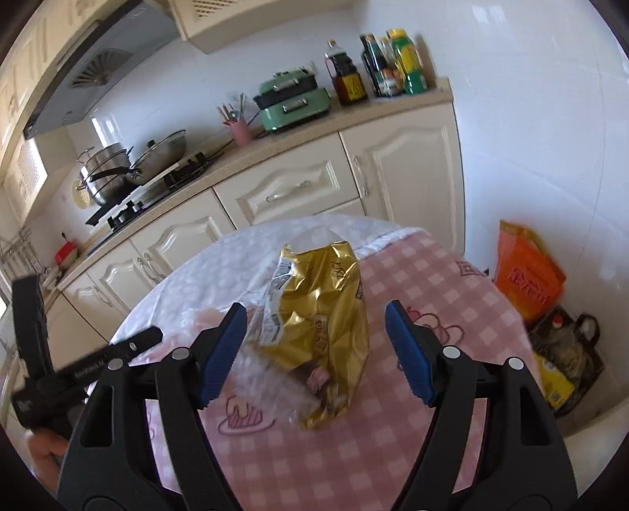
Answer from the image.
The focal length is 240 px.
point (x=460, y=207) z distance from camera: 82.6 centimeters
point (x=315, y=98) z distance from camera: 68.6 centimeters
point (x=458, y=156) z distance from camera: 71.4 centimeters
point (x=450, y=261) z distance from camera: 20.3 centimeters
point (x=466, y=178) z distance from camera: 73.9 centimeters
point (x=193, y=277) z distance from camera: 35.6 centimeters
